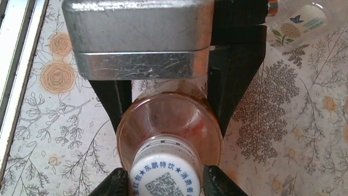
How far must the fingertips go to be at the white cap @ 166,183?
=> About 0.6 cm.
